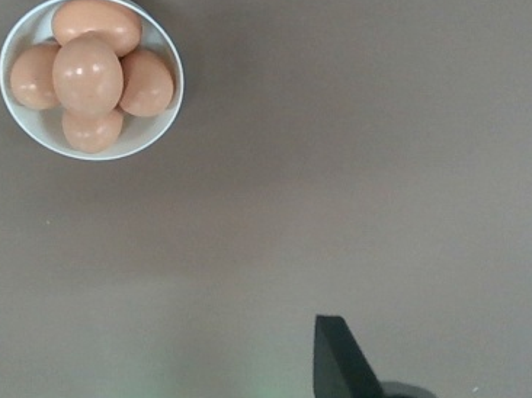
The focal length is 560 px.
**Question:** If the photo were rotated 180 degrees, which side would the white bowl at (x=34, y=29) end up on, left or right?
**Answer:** Right.

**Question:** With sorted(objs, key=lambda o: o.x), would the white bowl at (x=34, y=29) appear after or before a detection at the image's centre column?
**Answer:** Before.

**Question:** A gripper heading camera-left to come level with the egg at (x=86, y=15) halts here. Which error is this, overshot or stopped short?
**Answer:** Stopped short.

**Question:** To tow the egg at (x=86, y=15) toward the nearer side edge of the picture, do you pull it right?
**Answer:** No.

